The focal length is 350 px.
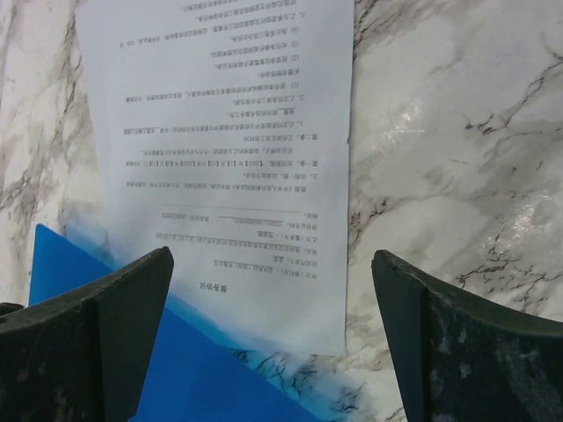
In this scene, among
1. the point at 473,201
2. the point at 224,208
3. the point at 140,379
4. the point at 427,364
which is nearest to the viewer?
the point at 427,364

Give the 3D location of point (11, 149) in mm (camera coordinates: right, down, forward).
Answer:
(-278, -66, 347)

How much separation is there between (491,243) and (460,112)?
80 millimetres

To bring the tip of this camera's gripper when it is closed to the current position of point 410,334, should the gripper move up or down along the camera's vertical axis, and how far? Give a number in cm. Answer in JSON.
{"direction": "down", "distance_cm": 1.8}

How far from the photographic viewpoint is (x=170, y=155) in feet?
0.905

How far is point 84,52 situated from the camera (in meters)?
0.297

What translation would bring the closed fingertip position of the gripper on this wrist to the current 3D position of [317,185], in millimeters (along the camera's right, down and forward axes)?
(28, -39, 87)

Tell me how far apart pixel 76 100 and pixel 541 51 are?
34.8cm

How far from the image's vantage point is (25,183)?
347mm

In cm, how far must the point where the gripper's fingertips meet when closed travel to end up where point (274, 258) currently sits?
10.7

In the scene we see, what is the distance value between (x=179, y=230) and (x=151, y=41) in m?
0.152

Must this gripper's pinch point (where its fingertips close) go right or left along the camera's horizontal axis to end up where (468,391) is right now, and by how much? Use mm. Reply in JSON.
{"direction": "right", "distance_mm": 45}

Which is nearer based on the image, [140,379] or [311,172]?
[140,379]

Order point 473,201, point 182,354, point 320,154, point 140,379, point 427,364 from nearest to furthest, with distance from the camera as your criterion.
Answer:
point 427,364 < point 140,379 < point 473,201 < point 320,154 < point 182,354

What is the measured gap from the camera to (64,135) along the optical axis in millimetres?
318

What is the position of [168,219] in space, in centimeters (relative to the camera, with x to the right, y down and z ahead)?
(-9.6, 0.5, 28.5)

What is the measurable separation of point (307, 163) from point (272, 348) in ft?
0.472

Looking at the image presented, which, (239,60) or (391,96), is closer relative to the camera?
(391,96)

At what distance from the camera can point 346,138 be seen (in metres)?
0.224

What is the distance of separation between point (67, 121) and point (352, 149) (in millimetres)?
264

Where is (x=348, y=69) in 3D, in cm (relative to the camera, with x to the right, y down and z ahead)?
(4.1, -9.1, 21.8)

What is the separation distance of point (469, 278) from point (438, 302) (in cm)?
14.6

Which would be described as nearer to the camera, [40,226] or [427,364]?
[427,364]

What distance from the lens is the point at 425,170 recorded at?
0.694 ft

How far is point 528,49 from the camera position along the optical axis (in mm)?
185

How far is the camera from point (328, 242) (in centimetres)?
23.8

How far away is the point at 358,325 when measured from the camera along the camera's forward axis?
9.43 inches
